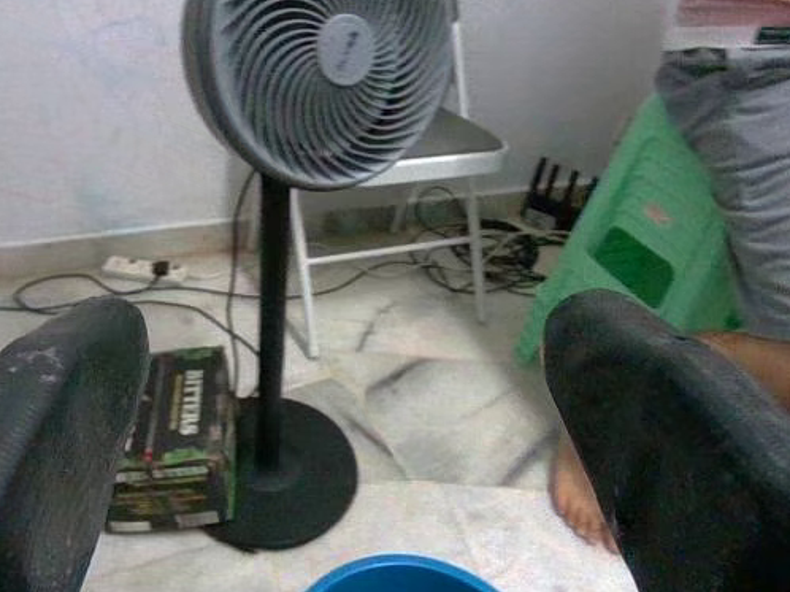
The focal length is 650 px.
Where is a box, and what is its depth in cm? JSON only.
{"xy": [175, 472], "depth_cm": 84.4}
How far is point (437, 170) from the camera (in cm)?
111.7
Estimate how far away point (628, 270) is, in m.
1.038
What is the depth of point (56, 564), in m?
0.069
